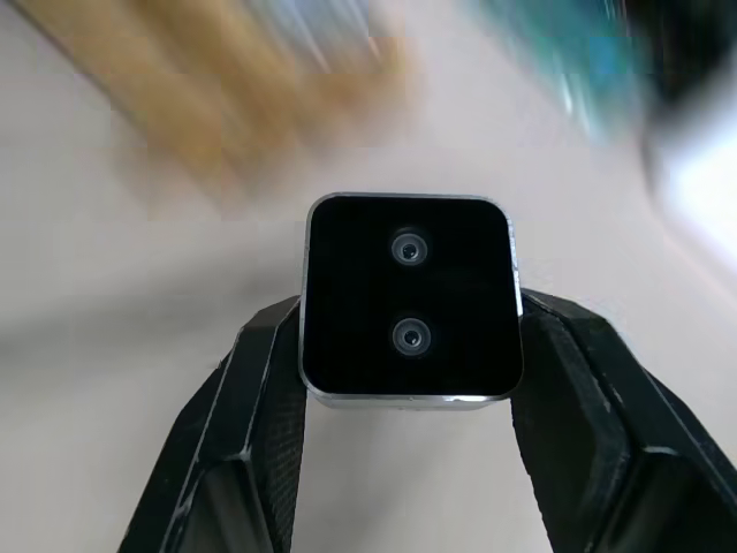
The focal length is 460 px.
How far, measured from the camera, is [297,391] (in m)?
0.087

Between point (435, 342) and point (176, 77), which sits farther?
point (176, 77)

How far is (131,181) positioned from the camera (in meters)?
0.180

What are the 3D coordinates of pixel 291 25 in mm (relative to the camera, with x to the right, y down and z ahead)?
(-32, -114, 205)

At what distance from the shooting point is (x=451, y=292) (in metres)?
0.088

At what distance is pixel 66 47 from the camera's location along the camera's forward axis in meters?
0.194

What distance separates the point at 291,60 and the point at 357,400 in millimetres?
174

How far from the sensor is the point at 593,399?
6.2cm

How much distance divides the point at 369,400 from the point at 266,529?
2.7 cm

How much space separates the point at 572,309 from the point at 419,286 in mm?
29

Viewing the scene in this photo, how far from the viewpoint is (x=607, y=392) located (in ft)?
0.206

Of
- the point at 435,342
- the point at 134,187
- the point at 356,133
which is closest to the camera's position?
the point at 435,342

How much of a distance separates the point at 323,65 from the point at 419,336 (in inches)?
6.62

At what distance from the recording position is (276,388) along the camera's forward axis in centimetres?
7.2

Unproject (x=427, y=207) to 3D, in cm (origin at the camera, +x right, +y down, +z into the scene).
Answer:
(1.4, -1.4, 9.5)

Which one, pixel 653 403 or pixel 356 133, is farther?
pixel 356 133

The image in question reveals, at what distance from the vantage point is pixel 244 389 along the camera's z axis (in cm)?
6.6

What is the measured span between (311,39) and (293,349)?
0.174m

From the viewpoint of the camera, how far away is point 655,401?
0.201 feet

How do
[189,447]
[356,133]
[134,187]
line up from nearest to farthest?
[189,447] < [134,187] < [356,133]

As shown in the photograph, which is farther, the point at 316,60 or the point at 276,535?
the point at 316,60

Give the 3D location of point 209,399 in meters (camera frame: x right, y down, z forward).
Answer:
(-0.022, 0.018, 0.066)

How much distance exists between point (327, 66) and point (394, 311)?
164 millimetres
